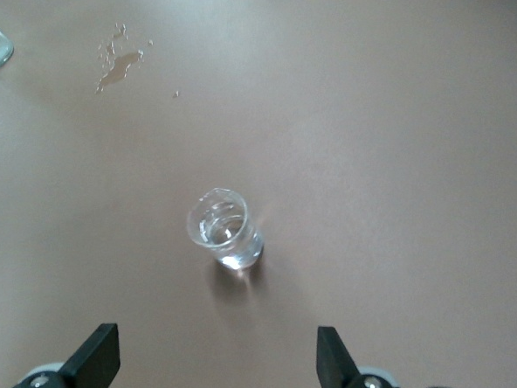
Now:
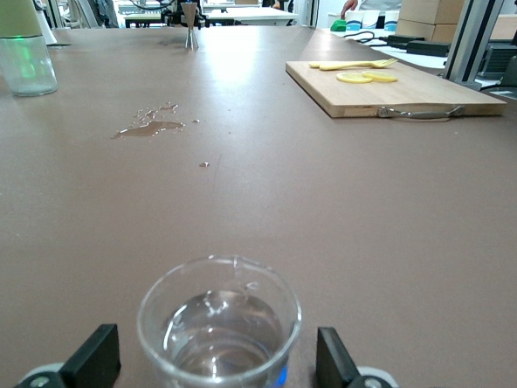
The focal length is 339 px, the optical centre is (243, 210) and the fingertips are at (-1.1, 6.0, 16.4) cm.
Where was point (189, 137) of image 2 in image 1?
[153, 68]
